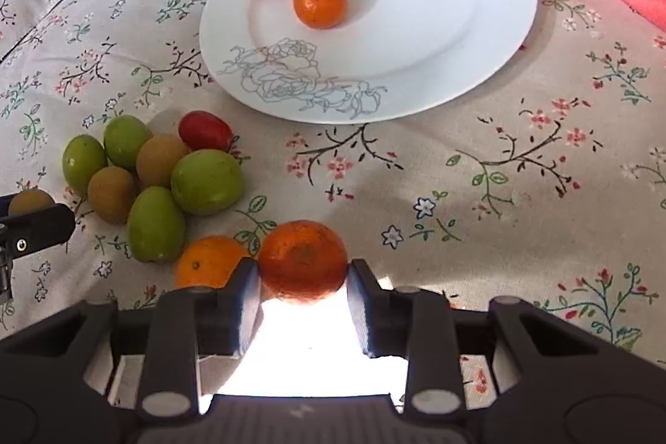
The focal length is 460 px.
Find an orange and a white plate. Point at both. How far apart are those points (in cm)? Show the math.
Orange: pixel (302, 257), depth ≈ 13.5 cm
White plate: pixel (460, 19), depth ≈ 23.1 cm
Gap in the image plane ≈ 13.8 cm
Depth gap = 23.1 - 13.5 = 9.6 cm
Distance = √(gap in the image plane² + depth gap²) = √(13.8² + 9.6²) = 16.8 cm
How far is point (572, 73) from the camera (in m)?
0.21
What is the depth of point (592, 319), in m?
0.15
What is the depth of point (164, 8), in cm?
32.0
